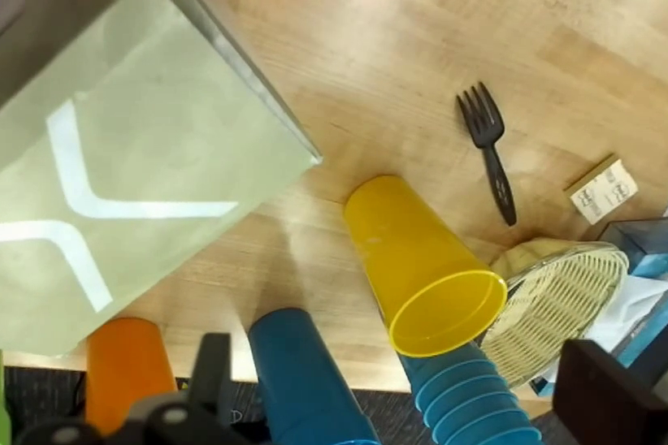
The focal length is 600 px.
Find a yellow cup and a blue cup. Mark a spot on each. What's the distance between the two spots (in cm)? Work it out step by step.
Yellow cup: pixel (411, 252), depth ≈ 40.7 cm
Blue cup: pixel (305, 389), depth ≈ 49.0 cm
Difference across the image ≈ 12.8 cm
Depth difference = 49.0 − 40.7 = 8.3 cm
Straight-line distance = √(difference across the image² + depth difference²) = √(12.8² + 8.3²) = 15.3 cm
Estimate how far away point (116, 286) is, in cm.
25.5
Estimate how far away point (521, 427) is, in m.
0.46
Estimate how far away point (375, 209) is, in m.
0.45
